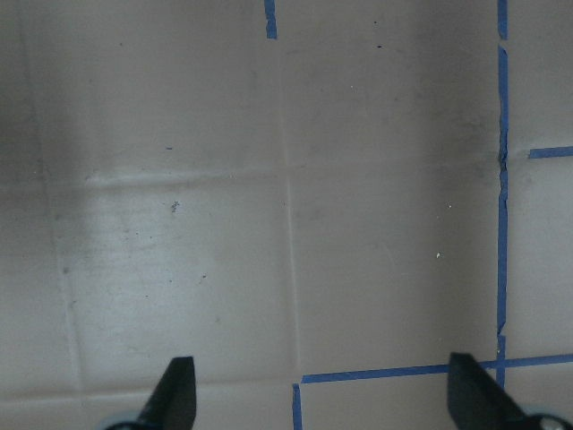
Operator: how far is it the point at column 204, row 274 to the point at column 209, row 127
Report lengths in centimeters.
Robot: 15.7 centimeters
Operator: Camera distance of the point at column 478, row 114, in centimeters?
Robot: 43.4 centimeters
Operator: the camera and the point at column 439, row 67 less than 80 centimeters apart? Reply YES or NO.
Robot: YES
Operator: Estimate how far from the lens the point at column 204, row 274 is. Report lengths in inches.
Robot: 17.8 inches
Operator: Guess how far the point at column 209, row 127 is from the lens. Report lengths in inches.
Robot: 16.9 inches
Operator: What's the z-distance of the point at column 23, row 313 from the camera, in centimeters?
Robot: 45.2 centimeters
